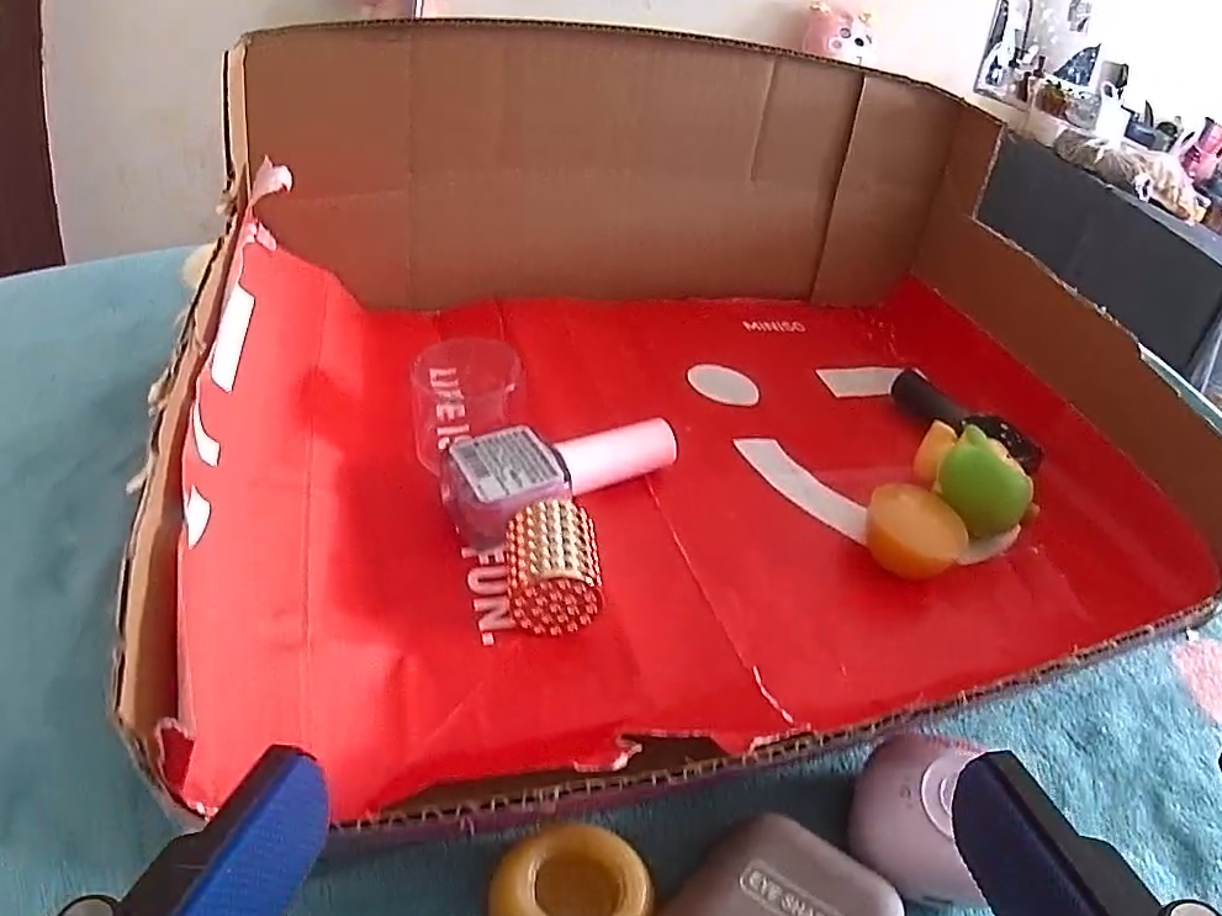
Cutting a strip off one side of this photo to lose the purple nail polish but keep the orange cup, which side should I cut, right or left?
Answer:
Left.
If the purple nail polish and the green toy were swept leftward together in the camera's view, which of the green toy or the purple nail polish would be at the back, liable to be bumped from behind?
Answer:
The green toy.
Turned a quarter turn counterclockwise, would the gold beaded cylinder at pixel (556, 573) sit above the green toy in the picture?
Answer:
No.
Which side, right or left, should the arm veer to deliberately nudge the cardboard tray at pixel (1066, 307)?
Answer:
Right.
